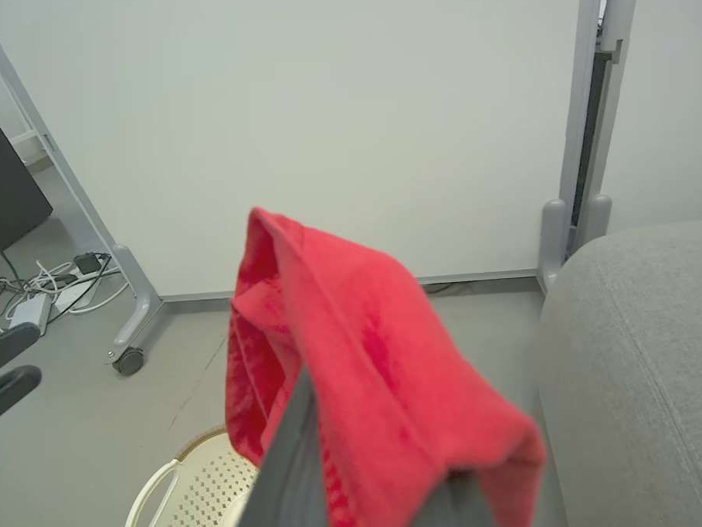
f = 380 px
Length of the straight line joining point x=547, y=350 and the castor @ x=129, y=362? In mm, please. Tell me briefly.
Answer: approx 863 mm
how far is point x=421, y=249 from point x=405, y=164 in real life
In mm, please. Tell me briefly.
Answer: Around 191 mm, point to point.
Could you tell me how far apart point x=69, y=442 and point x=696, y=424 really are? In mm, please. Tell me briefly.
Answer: Roughly 991 mm.
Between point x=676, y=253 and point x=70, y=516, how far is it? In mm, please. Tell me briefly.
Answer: About 957 mm apart.
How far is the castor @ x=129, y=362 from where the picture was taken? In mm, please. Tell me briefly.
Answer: 871 mm.
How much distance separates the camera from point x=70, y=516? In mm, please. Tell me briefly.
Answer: 634 mm or so.
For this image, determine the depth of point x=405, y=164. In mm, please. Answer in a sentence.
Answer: Point x=405, y=164 sits about 687 mm away.
